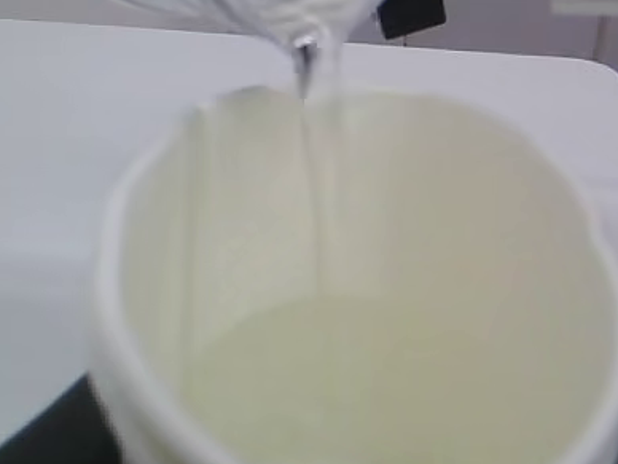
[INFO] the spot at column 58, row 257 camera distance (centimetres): 33.5
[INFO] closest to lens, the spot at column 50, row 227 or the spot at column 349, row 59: spot at column 50, row 227
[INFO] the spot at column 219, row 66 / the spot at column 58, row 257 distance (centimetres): 22.1
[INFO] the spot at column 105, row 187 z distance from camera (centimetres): 38.3
